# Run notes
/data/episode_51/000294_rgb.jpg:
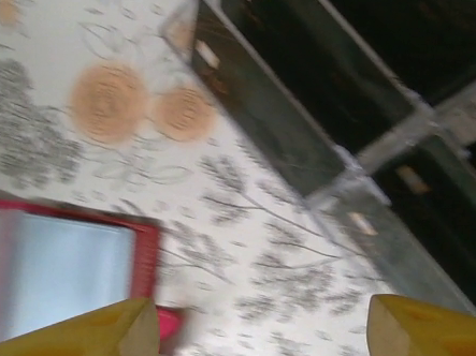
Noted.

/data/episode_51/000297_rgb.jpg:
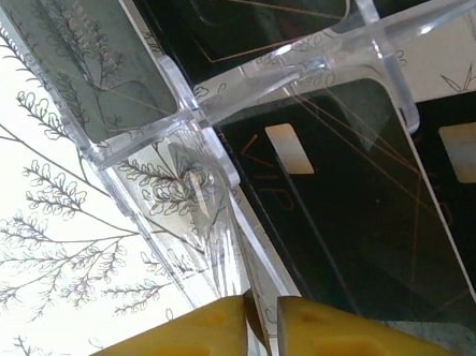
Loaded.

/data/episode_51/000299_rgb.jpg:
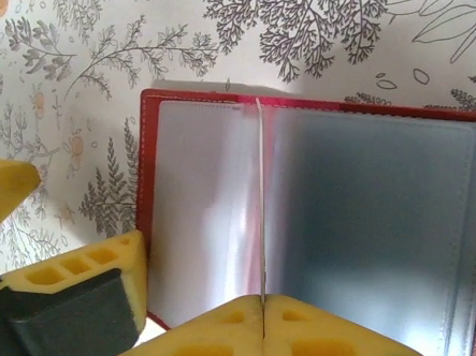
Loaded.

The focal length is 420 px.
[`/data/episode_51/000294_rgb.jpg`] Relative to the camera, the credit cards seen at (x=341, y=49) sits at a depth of 12.8 centimeters.
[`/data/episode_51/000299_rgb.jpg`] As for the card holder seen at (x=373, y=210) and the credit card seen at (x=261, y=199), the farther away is the credit card.
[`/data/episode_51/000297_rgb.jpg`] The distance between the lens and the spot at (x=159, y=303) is 13.6 centimeters.
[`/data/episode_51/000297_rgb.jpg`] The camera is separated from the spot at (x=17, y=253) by 12.5 centimeters.
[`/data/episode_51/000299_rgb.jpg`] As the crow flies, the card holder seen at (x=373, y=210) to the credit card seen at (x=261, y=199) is 3.9 centimeters.
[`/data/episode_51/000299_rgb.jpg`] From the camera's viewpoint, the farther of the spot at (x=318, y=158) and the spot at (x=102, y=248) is the spot at (x=102, y=248).
